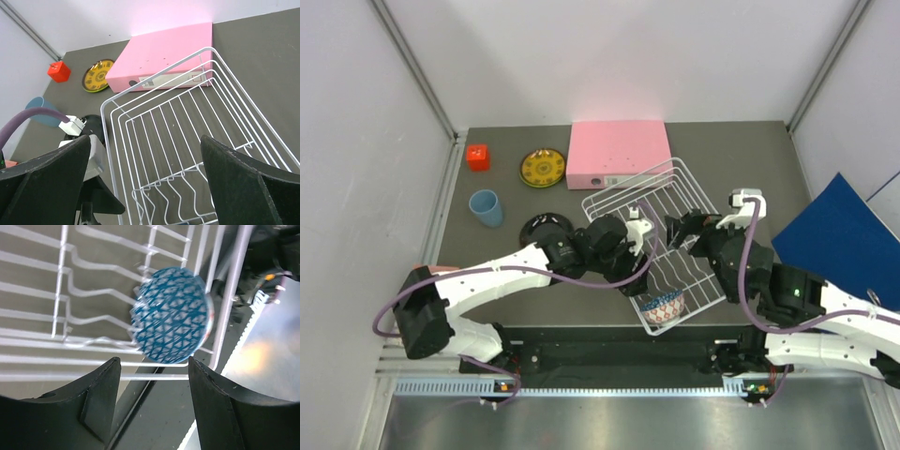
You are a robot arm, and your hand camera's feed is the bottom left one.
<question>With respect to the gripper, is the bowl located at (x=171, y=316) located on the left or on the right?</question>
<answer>Right.</answer>
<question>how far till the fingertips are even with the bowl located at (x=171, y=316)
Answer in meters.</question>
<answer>0.079 m.</answer>
